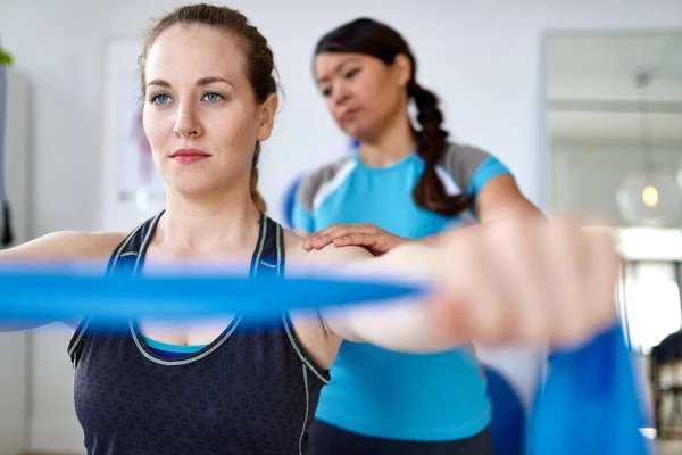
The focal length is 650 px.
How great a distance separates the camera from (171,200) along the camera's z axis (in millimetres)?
1187

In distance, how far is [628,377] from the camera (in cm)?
55

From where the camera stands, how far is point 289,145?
148 inches

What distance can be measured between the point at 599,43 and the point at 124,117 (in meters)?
2.78

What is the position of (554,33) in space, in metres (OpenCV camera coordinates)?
(1.18, -1.07, 3.57)

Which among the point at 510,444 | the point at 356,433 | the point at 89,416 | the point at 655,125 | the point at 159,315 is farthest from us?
the point at 655,125

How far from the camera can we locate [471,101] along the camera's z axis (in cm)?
364

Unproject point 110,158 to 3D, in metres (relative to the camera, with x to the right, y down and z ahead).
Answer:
(-1.41, -0.42, 3.95)

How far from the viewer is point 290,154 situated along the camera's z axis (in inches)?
149

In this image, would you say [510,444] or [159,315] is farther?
[510,444]

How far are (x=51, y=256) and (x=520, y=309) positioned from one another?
875mm

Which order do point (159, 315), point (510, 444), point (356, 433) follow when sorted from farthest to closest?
point (510, 444)
point (356, 433)
point (159, 315)

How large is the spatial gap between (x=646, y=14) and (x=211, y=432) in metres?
3.51

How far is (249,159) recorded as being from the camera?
1221 millimetres

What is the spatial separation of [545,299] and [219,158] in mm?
789

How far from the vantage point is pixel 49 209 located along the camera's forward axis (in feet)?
13.2

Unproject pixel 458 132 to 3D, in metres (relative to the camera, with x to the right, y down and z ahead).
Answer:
(0.67, -0.54, 3.65)

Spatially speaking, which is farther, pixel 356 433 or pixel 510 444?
pixel 510 444

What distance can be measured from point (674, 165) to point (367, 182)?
2463 millimetres

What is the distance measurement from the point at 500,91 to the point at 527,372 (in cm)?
155

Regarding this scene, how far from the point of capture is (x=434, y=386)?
149 cm

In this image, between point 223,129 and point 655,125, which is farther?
point 655,125

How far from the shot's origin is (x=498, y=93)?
3.63 m
